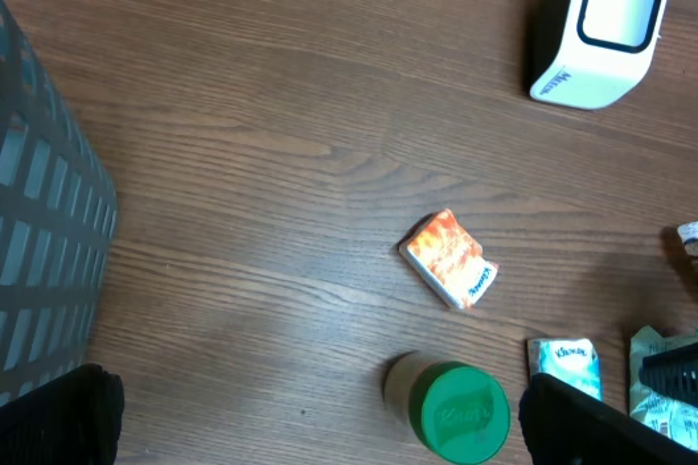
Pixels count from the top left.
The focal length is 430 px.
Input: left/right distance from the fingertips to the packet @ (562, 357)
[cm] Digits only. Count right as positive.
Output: +21.2
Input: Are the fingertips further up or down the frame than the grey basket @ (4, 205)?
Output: down
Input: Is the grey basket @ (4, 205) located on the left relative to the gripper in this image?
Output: yes
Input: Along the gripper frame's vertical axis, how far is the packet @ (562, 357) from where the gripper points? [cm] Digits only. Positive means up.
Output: -18.1
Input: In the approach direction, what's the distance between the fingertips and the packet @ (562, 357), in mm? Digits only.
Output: 214
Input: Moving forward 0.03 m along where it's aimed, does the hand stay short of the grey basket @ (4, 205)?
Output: yes
